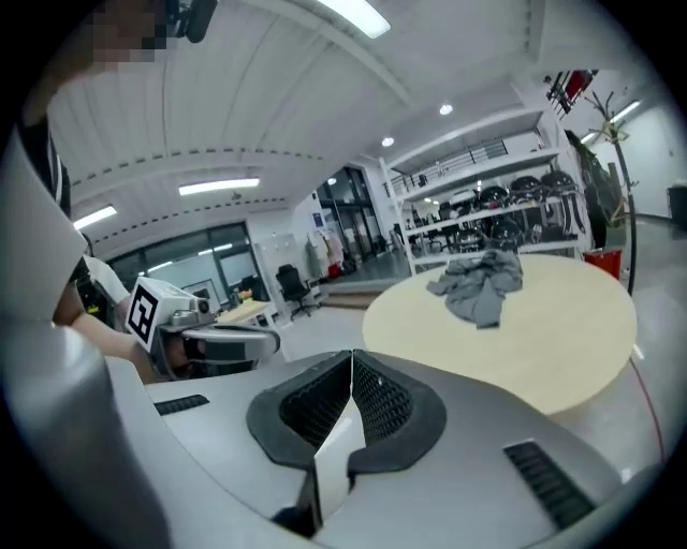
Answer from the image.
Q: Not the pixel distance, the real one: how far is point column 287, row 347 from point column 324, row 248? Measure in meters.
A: 3.123 meters
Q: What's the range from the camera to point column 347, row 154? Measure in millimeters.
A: 2492 millimeters
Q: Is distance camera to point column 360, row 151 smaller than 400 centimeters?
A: yes
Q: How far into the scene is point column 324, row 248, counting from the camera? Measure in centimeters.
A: 464.2 centimeters
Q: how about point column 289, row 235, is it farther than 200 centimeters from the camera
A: yes
